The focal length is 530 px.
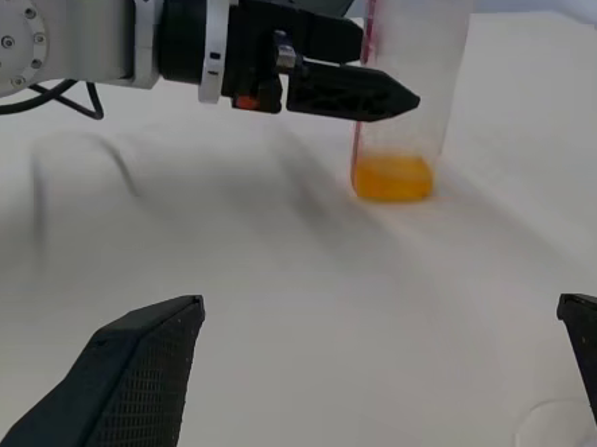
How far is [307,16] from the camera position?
0.300m

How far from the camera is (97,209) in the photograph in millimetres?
339

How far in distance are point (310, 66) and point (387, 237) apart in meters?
0.118

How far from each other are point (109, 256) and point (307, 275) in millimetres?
112

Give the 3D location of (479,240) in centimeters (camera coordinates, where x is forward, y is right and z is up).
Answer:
(33.7, 11.7, -1.1)

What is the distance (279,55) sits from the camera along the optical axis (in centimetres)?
26.8

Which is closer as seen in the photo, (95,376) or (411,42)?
(95,376)

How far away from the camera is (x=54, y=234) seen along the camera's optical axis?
318 mm

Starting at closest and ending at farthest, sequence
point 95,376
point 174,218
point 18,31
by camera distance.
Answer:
point 95,376, point 18,31, point 174,218

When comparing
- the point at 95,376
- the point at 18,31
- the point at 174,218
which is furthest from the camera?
the point at 174,218

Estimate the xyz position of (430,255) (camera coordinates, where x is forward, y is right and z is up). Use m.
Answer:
(0.322, 0.081, -0.020)

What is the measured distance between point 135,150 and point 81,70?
117 millimetres

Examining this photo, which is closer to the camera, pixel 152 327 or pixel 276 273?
pixel 152 327

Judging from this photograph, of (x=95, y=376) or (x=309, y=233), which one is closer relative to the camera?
(x=95, y=376)

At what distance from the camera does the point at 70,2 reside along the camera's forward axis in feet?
0.869

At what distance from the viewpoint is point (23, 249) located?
1.004 ft

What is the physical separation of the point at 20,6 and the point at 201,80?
3.43 inches

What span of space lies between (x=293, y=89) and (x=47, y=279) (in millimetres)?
164

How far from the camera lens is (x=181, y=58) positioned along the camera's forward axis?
287mm

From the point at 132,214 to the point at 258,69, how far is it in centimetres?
12.0

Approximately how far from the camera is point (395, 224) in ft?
1.134

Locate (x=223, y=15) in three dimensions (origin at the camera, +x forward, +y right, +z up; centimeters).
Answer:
(27.3, -3.7, 10.3)

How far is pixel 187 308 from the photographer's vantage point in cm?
9.5
